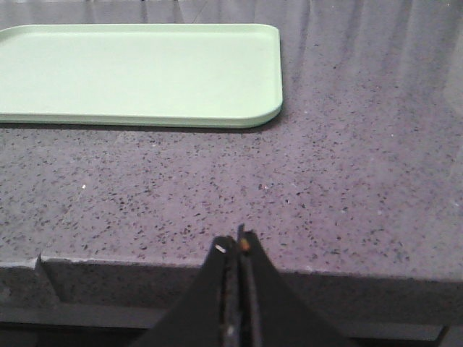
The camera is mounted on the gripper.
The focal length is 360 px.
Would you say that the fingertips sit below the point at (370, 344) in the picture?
No.
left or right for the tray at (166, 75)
Left.
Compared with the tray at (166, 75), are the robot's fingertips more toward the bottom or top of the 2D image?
Bottom.
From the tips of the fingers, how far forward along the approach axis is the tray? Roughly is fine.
About 28 cm.
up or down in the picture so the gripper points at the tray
Up.
